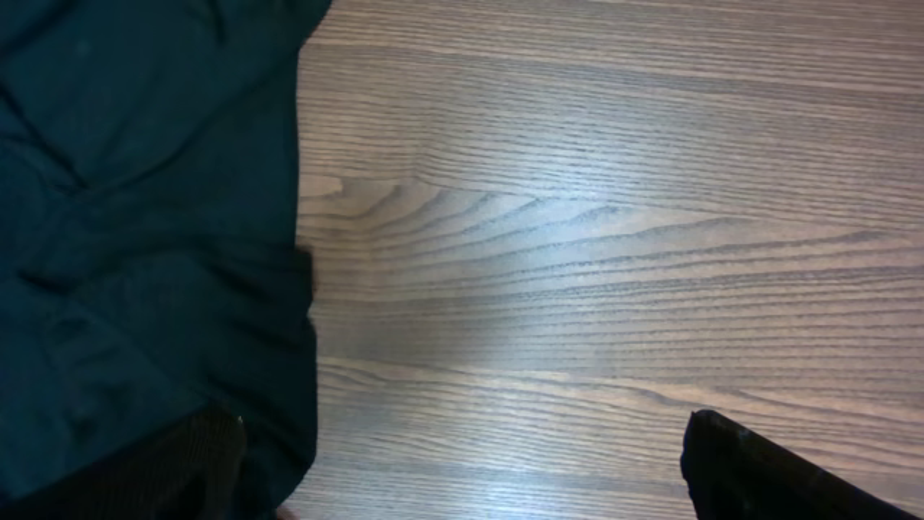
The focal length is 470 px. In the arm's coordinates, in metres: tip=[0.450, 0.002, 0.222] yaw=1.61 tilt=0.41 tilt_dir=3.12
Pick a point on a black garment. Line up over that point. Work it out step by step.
Black garment: pixel (155, 272)
Spot straight below the gripper: (454, 294)
Error right in the picture ≈ -0.192 m
Error up in the picture ≈ 0.016 m
Picture right, in the arm's axes = (cos(yaw), sin(yaw)) = (cos(1.61), sin(1.61)) = (-0.039, 0.999)
Picture up, in the arm's axes = (-sin(yaw), cos(yaw)) = (-0.999, -0.039)
Move = error right · picture right + error up · picture up = -0.192 · (-0.039, 0.999) + 0.016 · (-0.999, -0.039) = (-0.008, -0.192) m
New position = tip + move = (0.450, 0.002) + (-0.008, -0.192) = (0.442, -0.190) m
Length of the move = √((-0.008)² + (-0.192)²) = 0.192 m
Lined up already (within 0.02 m)? 0.192 ≥ 0.02, so no
